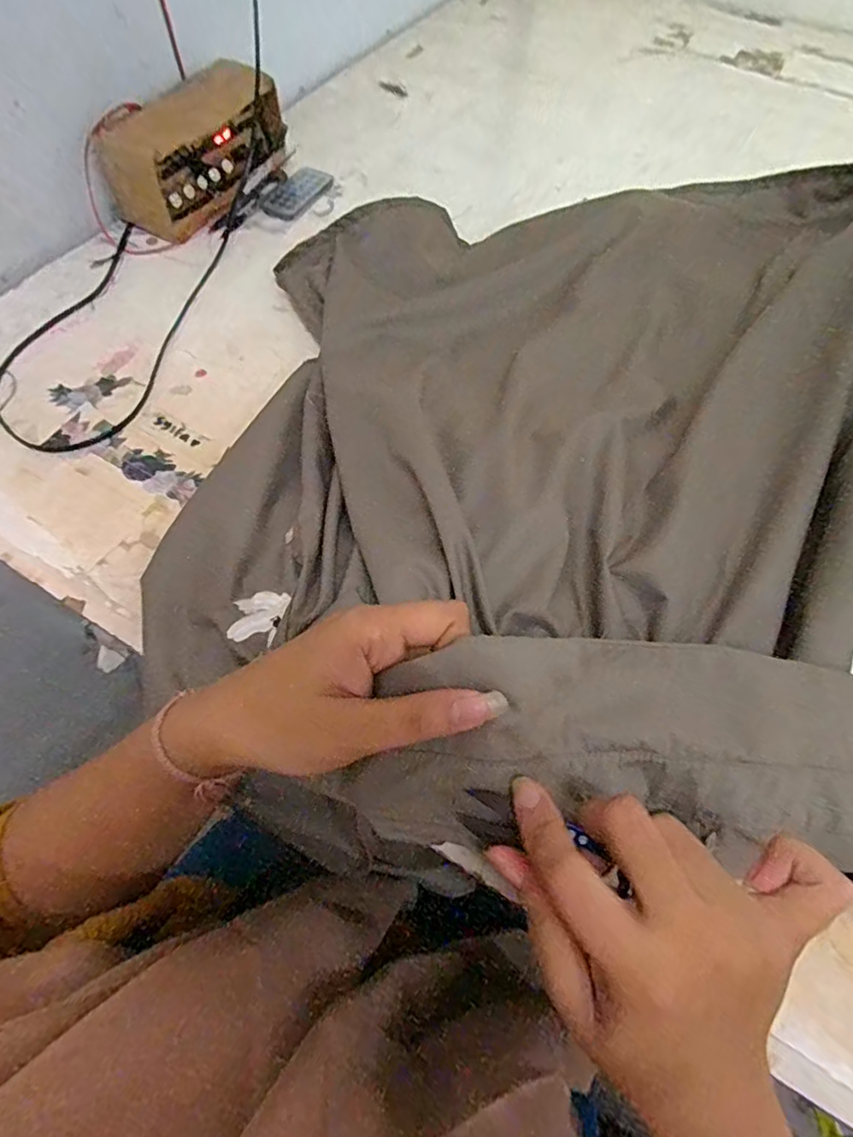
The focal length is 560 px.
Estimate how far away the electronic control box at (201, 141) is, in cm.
55.6
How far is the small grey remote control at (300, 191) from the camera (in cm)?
59.1
